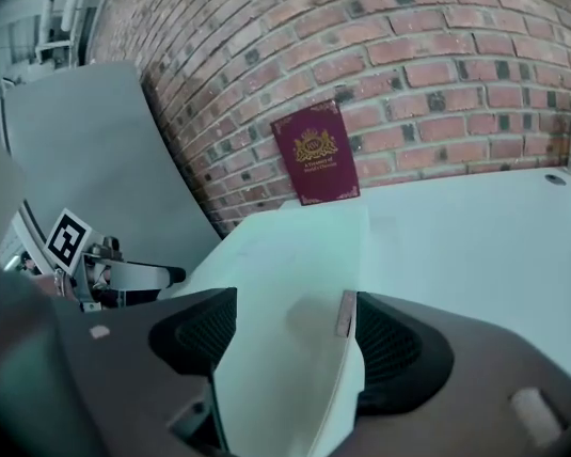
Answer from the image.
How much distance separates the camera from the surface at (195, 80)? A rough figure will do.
roughly 34 centimetres
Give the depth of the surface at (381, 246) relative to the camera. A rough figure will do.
roughly 24 centimetres
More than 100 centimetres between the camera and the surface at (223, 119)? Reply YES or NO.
NO
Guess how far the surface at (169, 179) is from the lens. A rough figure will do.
roughly 49 centimetres
